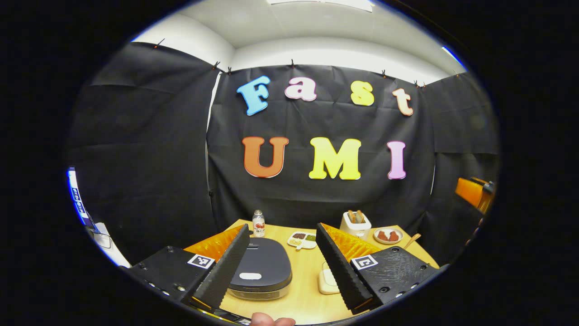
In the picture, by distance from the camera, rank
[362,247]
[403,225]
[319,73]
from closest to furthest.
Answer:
[362,247] → [403,225] → [319,73]

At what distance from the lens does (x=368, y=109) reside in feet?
2.750

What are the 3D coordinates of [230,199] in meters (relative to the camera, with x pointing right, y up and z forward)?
(-0.434, -0.294, 0.992)

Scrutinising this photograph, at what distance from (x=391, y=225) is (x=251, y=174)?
108.7cm

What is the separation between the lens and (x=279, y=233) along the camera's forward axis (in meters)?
0.764

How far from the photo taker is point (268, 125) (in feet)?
3.112

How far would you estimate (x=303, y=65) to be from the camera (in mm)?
883

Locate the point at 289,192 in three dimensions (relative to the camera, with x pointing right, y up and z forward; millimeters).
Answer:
(2, -211, 947)

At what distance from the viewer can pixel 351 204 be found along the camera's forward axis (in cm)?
89.8

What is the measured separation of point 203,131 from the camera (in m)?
0.897

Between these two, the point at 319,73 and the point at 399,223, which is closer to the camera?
the point at 399,223

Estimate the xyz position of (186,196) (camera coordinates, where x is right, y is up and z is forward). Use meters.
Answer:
(-0.691, -0.245, 0.775)

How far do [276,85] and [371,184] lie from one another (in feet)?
3.430

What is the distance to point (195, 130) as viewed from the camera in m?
0.828

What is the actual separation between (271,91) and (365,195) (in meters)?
1.069

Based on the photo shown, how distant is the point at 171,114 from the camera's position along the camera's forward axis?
0.624 m

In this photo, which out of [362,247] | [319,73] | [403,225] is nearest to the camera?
[362,247]

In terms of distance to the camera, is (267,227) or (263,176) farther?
(263,176)

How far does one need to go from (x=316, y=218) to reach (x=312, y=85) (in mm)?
1076

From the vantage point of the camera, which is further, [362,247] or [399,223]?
[399,223]

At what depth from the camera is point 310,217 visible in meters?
0.931

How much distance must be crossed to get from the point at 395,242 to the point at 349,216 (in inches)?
13.87

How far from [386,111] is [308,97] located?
589mm
